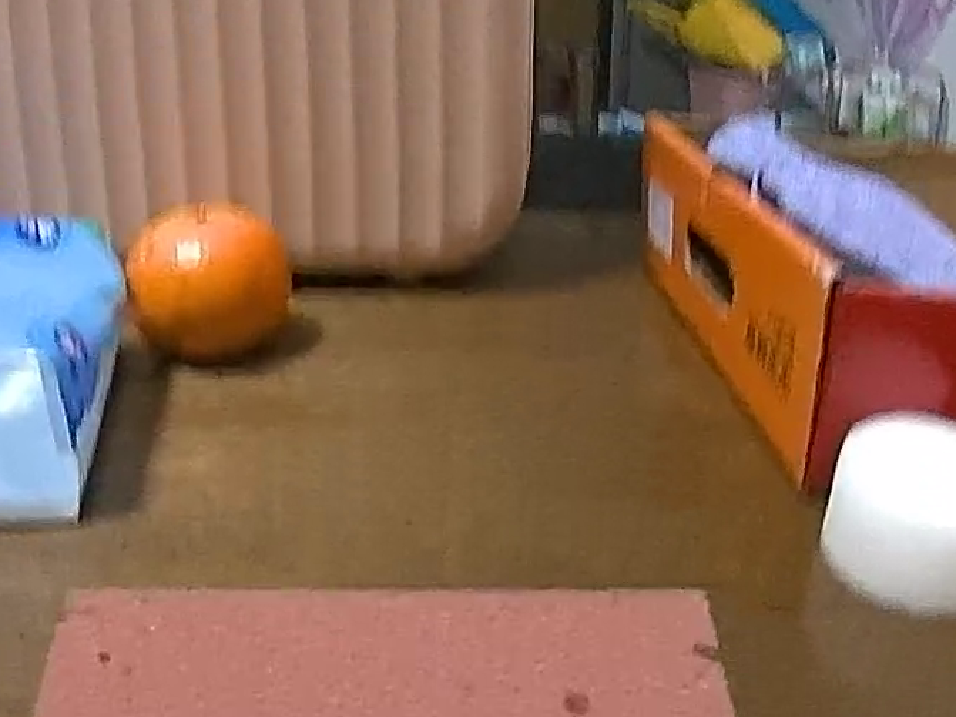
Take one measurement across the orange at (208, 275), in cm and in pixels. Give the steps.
Actual size ≈ 6.2 cm
Edges: (199, 204), (219, 361)
Size in pixels = √((219 - 199)² + (361 - 204)²) = 158 px
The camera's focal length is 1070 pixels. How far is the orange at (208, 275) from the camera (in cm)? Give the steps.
Distance = focal length · actual size / size in pixels = 1070 · 6.2 / 158 = 42.0 cm
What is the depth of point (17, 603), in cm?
27.6
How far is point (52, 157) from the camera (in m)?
0.432
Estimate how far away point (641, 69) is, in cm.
277.8
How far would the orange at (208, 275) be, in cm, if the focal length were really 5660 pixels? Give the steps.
Distance = focal length · actual size / size in pixels = 5660 · 6.2 / 158 = 222.1 cm
